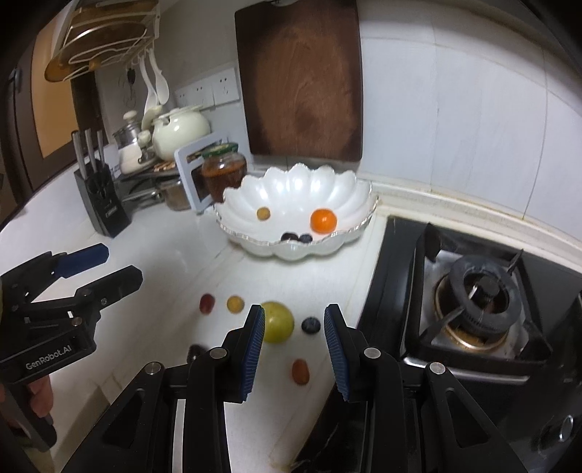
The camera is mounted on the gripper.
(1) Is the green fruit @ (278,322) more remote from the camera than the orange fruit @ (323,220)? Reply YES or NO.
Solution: NO.
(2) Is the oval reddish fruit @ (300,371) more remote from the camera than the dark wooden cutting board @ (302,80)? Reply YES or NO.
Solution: NO.
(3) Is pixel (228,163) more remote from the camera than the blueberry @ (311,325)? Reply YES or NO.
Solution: YES.
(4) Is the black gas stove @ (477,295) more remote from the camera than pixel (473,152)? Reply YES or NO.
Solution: NO.
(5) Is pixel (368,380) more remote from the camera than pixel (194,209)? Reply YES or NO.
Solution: NO.
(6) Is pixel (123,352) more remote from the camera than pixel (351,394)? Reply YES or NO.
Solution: YES.
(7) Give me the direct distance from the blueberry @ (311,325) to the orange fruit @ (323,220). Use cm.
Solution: 18
